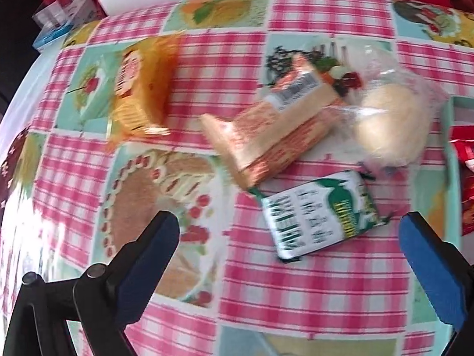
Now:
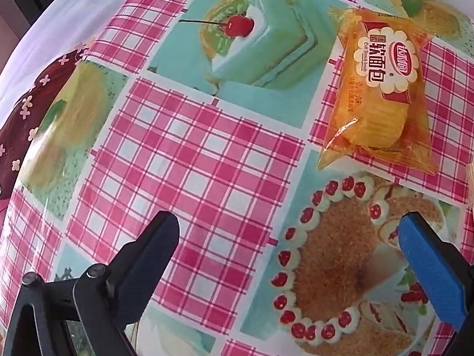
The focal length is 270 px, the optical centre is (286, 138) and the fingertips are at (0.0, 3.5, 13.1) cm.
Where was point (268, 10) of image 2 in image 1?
[107, 67]
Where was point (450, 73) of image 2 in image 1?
[228, 51]
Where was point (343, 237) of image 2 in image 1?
[136, 194]
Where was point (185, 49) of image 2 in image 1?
[69, 109]
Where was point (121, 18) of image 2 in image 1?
[42, 102]
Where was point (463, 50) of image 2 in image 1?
[247, 25]
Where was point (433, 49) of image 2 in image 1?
[213, 39]
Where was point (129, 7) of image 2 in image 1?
[45, 93]
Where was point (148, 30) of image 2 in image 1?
[53, 104]
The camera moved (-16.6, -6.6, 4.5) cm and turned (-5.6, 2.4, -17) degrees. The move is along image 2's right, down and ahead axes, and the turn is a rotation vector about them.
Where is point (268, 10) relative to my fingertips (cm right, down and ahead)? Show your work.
Match in image 1: (107, 67)
Lens distortion: too large to triangulate
Depth ≈ 18.5 cm
Right of the camera ≈ -1.4 cm
Down from the camera ≈ -9.5 cm
From the fingertips = (right, down, depth) - fingertips = (-1.4, -9.5, 18.5) - (0.0, 3.5, 13.1) = (-1.4, -13.0, 5.4) cm
Would closing now pinch that exact spot? no
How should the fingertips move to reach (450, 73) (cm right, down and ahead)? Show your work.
Match in image 1: (228, 51)
Lens distortion: too large to triangulate
Depth ≈ 18.4 cm
Right of the camera ≈ 13.2 cm
Down from the camera ≈ -5.2 cm
From the fingertips = (right, down, depth) - fingertips = (13.2, -5.2, 18.4) - (0.0, 3.5, 13.1) = (13.2, -8.7, 5.3) cm
Would closing now pinch that exact spot? no
